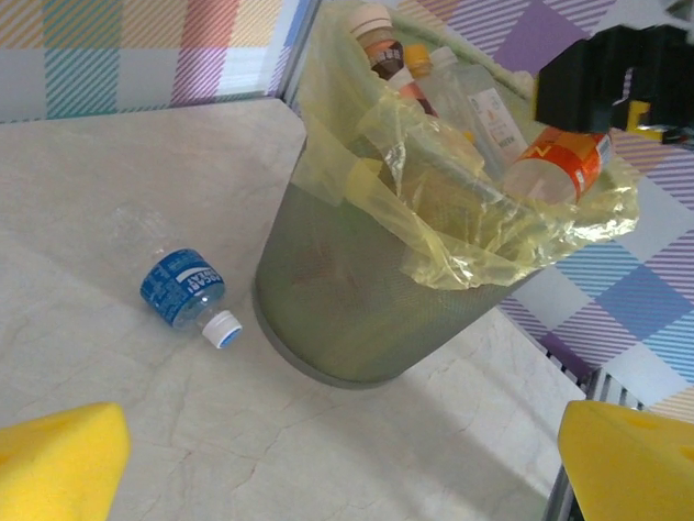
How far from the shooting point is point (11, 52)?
0.447 meters

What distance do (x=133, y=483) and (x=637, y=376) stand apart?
698 millimetres

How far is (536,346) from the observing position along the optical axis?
651 millimetres

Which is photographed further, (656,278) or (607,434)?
(656,278)

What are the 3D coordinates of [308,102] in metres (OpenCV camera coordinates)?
(-0.026, -0.106, 0.289)

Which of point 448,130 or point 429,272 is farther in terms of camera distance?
point 429,272

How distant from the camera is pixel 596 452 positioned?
82mm

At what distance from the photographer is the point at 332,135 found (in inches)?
10.33

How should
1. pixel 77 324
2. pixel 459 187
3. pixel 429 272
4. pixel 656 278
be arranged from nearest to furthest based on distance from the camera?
1. pixel 459 187
2. pixel 429 272
3. pixel 77 324
4. pixel 656 278

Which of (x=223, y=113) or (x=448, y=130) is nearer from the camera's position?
(x=448, y=130)

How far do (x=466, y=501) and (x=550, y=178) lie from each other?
1.048ft

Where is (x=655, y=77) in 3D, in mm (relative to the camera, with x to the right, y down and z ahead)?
(188, -111, 264)

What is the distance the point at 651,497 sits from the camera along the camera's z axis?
0.069 meters

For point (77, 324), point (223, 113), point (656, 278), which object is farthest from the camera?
point (223, 113)

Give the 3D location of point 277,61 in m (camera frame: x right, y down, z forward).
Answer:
(-0.125, -0.356, 0.766)

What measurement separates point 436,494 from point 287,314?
0.742ft

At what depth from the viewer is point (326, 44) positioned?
0.292m

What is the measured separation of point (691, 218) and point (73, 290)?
71.7 centimetres

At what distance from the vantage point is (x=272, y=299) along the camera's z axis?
0.424 metres

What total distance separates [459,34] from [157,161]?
46.8 centimetres

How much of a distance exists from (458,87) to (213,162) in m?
0.353

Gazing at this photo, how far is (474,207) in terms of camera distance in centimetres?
24.8

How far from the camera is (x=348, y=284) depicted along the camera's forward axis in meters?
0.343
